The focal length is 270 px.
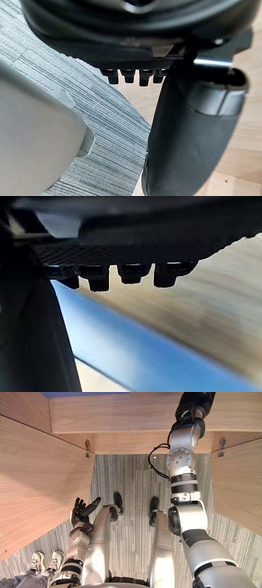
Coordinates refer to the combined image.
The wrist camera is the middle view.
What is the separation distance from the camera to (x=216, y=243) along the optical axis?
6.8cm

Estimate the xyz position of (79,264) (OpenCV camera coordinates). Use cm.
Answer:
(-1.5, -0.8, 7.9)

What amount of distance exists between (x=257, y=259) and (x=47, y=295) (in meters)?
0.14

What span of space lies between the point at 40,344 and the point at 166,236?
36 mm

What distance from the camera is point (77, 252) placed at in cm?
7.0

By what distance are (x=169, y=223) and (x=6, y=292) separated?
34 mm

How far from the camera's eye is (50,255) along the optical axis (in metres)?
0.07

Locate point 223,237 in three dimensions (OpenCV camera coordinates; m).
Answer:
(0.021, -0.012, 0.065)

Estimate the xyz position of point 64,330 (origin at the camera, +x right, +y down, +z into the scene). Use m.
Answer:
(-0.017, 0.009, 0.068)

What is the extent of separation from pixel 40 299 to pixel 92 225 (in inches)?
0.73

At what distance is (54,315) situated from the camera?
62mm

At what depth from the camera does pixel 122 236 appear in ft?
0.20

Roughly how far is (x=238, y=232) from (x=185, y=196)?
1.8cm

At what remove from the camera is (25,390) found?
5.2 cm

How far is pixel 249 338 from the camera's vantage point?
21.3cm

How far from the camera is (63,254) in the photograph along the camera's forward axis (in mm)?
71

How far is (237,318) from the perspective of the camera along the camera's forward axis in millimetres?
207

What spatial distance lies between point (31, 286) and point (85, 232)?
1.6cm
